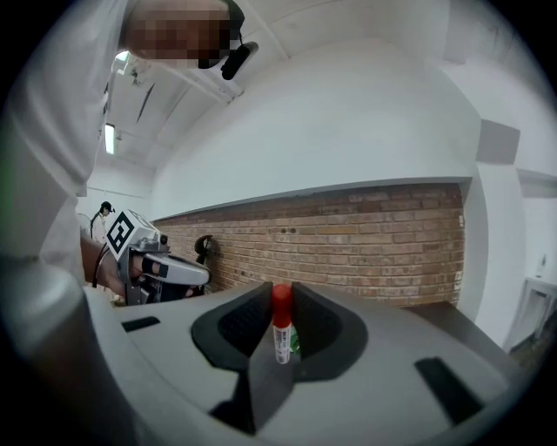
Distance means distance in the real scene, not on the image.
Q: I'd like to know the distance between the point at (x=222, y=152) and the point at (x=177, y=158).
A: 164cm
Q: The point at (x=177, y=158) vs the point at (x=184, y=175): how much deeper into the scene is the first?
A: 34cm
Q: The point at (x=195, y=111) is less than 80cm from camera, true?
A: No
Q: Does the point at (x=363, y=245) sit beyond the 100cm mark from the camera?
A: No
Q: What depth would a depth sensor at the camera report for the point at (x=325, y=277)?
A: 72cm
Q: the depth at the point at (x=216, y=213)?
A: 131cm
